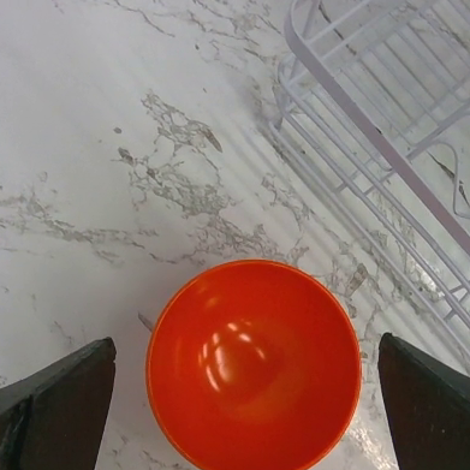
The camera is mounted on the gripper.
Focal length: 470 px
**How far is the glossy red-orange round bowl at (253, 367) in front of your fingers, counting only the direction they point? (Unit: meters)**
~0.058 meters

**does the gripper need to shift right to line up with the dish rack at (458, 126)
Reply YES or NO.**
YES

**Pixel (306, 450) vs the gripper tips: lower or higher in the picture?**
lower

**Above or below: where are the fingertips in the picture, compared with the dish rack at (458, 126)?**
below

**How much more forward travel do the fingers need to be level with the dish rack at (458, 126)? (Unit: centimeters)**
~25.2 centimeters

